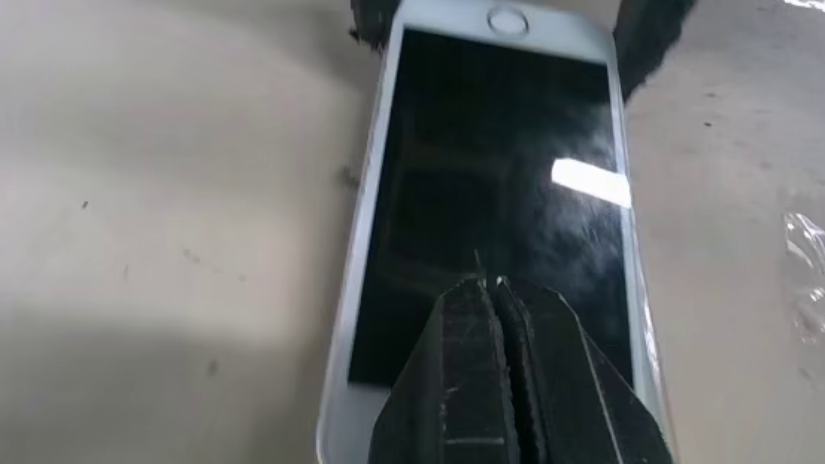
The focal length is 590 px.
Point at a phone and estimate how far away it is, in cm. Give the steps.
Location: (496, 172)
Endpoints: (351, 245), (630, 208)
Size in the image = √((630 - 351)² + (245 - 208)²) = 281 px
Real size ≈ 5.8 cm
Depth = focal length × real size / size in the image = 590 × 5.8 / 281 = 12.2 cm
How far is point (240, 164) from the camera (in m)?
0.127
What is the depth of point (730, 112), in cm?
16.9
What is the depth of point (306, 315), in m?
0.111
